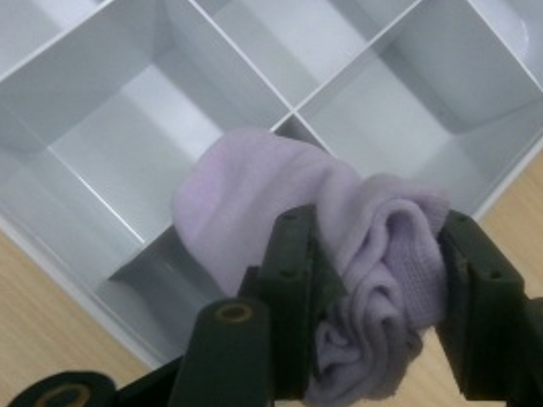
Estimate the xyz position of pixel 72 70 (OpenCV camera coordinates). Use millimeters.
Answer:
(-67, -45, 161)

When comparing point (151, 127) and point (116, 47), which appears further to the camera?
point (151, 127)

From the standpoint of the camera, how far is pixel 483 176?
145mm

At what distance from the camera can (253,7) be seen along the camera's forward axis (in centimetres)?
20.6

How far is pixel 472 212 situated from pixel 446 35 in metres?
0.090

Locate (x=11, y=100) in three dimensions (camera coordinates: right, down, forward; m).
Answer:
(-0.081, -0.032, 0.151)

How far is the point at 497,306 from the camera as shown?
68mm

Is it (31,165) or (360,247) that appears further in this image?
(31,165)

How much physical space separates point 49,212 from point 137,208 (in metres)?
0.046

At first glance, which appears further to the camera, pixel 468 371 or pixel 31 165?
pixel 31 165

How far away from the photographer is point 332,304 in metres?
0.083

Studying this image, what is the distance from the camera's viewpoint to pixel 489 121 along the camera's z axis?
190 millimetres

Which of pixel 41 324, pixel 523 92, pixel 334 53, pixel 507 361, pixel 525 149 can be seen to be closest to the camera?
pixel 507 361

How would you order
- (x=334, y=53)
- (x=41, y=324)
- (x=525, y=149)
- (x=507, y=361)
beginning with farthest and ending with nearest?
(x=334, y=53)
(x=41, y=324)
(x=525, y=149)
(x=507, y=361)

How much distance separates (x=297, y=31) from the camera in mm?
207

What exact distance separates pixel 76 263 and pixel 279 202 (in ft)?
0.206

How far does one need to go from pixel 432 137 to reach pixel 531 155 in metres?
0.083

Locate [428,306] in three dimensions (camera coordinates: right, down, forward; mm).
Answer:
(30, 20, 82)

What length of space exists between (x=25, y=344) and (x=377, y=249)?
0.163m

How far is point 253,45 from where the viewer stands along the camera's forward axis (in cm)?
20.4

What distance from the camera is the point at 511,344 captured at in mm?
69

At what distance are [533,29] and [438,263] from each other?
0.201m

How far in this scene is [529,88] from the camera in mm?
161
